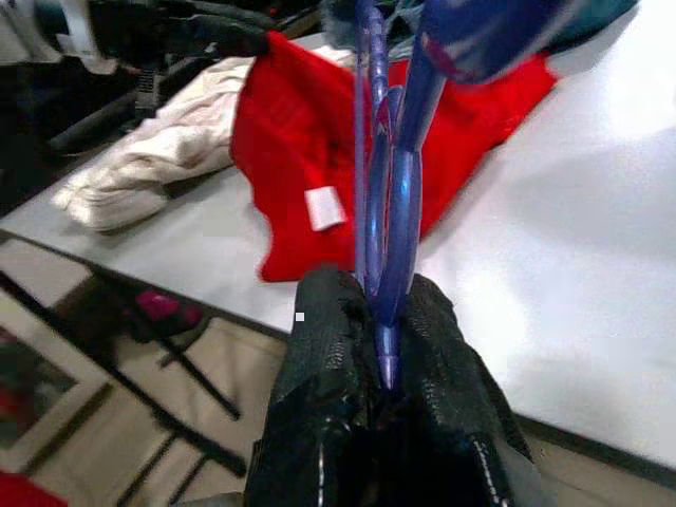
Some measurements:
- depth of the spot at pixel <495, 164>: 31 cm.
